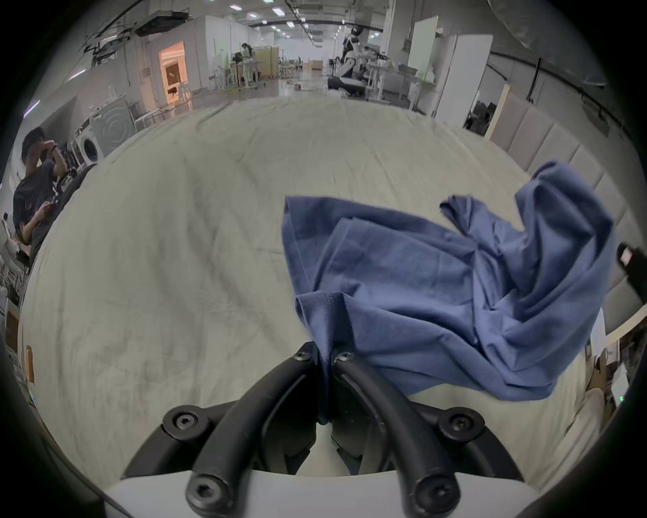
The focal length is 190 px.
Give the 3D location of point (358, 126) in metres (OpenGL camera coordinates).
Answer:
(0.081, 0.308, -0.372)

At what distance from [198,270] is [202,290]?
0.069ft

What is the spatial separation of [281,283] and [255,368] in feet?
0.228

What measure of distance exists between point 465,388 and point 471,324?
5.9cm

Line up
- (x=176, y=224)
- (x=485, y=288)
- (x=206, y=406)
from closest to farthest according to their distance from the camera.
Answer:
(x=206, y=406), (x=485, y=288), (x=176, y=224)

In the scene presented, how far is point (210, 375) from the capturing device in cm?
10.7

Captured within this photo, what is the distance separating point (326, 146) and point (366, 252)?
0.752 ft

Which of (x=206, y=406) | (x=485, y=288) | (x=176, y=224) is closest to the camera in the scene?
(x=206, y=406)

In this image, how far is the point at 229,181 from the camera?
217 millimetres

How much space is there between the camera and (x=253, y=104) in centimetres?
47.7

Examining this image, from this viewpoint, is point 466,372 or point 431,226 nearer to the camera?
point 466,372

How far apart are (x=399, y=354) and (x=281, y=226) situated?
0.492 feet

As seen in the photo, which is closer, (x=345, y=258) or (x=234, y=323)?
(x=234, y=323)

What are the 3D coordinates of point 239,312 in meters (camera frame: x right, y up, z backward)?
(-0.065, -0.040, -0.135)

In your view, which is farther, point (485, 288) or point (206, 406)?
point (485, 288)

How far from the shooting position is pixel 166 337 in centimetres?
11.4

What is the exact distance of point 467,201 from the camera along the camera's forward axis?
20.9 cm

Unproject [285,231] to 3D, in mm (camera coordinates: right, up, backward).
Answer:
(-34, 26, -170)

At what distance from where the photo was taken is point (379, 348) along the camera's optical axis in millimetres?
120

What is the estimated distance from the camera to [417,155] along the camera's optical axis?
0.322 m

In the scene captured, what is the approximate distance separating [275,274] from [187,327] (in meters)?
0.087

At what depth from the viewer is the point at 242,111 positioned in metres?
0.417

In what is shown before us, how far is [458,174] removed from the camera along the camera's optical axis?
0.312 m
